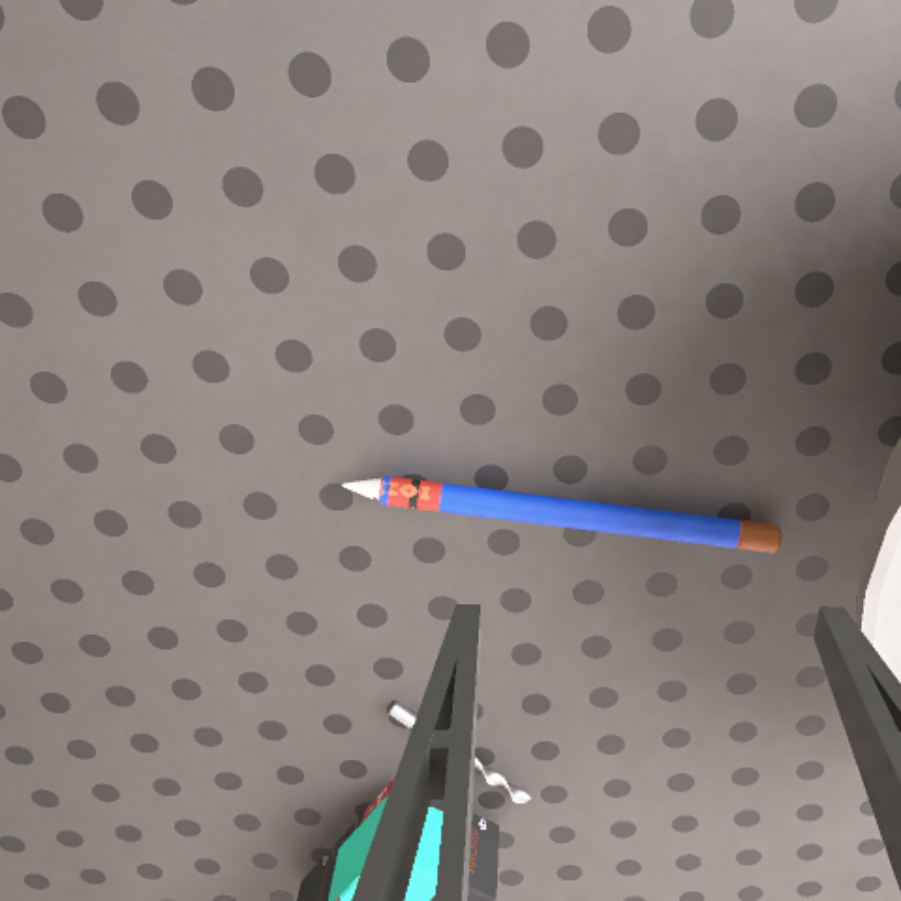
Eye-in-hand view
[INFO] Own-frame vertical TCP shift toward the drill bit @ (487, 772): down
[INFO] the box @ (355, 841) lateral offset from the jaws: 0.079 m to the left
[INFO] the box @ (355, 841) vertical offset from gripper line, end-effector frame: 0.181 m down
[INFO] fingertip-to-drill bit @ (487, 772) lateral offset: 0.034 m to the left
